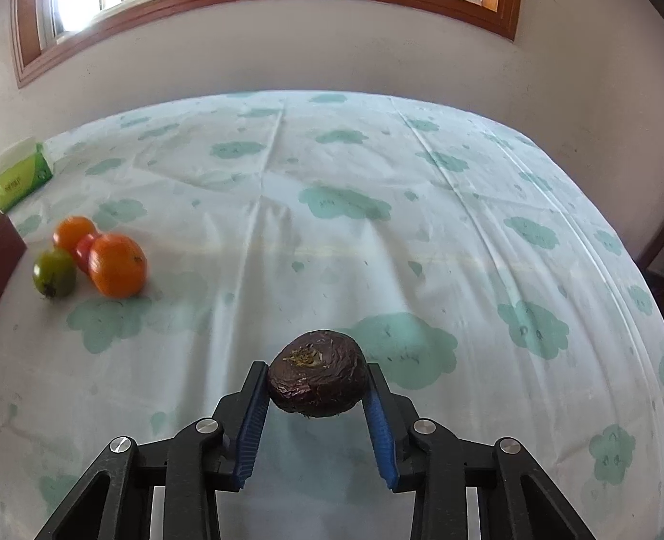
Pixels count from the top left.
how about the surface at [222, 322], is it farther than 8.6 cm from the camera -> Yes.
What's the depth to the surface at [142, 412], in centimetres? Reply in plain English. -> In camera coordinates, the surface at [142, 412] has a depth of 11.1 cm.
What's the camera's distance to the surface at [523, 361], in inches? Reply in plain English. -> The depth of the surface at [523, 361] is 5.8 in.
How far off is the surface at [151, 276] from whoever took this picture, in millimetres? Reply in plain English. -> The surface at [151, 276] has a depth from the camera of 169 mm.
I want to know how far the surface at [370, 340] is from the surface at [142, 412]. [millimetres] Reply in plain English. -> The direct distance between the surface at [370, 340] and the surface at [142, 412] works out to 124 mm.
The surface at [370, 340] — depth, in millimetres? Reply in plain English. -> The surface at [370, 340] sits 151 mm from the camera.
